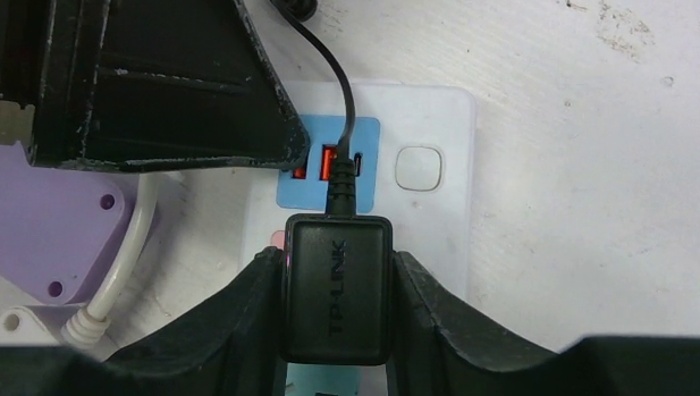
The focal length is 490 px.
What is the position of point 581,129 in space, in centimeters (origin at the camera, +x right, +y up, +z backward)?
(9.1, 2.7, -19.3)

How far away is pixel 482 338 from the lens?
79 millimetres

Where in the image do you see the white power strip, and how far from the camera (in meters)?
(424, 120), 0.171 meters

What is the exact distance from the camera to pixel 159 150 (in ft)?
0.425

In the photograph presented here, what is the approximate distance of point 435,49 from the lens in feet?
0.677

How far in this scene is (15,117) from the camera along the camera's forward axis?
96 millimetres

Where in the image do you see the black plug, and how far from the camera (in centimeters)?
[337,291], 12.2 centimeters

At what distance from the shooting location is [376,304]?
0.121 metres

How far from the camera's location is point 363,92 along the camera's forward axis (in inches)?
6.89

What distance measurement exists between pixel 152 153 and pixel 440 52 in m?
0.128

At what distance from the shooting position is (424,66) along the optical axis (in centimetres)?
20.5

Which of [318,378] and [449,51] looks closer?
[318,378]

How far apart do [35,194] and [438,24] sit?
0.567ft

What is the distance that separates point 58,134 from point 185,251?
0.106m

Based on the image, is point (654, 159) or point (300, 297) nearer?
point (300, 297)

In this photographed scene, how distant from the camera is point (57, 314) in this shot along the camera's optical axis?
0.609ft

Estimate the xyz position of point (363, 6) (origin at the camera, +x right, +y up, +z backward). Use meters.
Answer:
(0.006, 0.083, -0.214)

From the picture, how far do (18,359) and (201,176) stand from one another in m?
0.181

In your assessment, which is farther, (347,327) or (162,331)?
(347,327)
